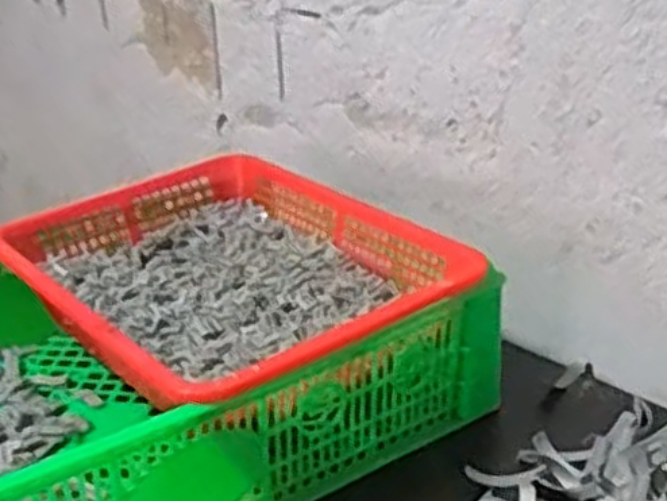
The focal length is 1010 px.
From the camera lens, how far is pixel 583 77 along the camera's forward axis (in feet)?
2.184

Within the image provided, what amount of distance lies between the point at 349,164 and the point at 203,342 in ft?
0.794

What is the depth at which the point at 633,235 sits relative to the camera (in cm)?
67.2

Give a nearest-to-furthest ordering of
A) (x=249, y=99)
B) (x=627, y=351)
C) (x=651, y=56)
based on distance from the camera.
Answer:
(x=651, y=56) < (x=627, y=351) < (x=249, y=99)

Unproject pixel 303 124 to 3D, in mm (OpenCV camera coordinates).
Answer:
(-27, -109, 899)

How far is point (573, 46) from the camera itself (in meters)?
0.665

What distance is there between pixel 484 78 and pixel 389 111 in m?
0.103

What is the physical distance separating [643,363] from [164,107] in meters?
0.579

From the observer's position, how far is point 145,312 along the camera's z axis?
71.0cm

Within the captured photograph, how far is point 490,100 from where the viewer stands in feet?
2.402

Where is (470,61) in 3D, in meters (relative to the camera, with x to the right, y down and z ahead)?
(0.098, -0.134, 0.737)

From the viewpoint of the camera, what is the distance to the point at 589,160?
0.681m

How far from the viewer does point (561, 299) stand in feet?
2.391

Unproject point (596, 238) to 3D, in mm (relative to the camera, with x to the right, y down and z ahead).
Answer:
(180, -8, 694)

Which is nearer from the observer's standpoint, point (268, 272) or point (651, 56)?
point (651, 56)

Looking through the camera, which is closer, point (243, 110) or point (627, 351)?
point (627, 351)

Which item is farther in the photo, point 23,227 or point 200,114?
point 200,114

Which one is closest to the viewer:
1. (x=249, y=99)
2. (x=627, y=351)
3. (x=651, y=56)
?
(x=651, y=56)

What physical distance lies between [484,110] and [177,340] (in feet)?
0.903

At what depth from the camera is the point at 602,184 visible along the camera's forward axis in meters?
0.679

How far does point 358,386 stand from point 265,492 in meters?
0.084

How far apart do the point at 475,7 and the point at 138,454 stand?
15.64 inches

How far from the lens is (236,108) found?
0.972m
